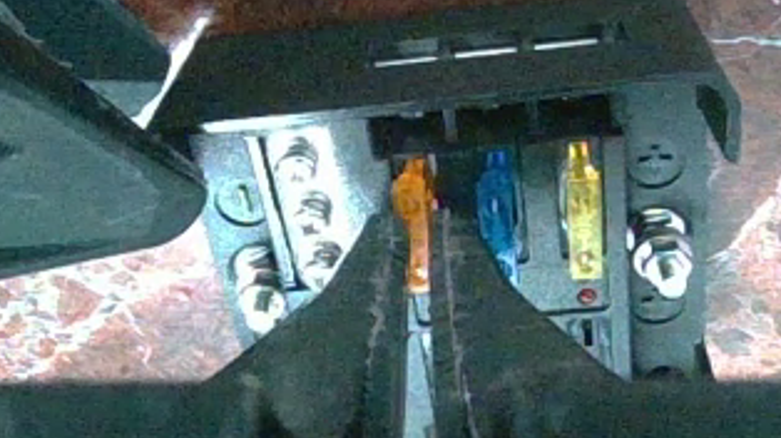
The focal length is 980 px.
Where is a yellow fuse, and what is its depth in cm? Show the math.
Position in the image: (580, 180)
Endpoints: (580, 143), (585, 280)
Size in the image = √((585 − 580)² + (280 − 143)²) = 137 px
True size ≈ 2.2 cm
Distance = focal length × true size ÷ size in the image = 980 × 2.2 ÷ 137 = 15.7 cm
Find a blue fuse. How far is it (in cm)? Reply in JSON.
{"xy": [498, 187], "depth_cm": 14.7}
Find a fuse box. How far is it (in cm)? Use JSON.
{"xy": [568, 123], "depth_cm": 14.7}
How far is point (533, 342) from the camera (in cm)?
9.0
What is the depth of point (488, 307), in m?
0.10
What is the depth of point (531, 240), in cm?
15.5
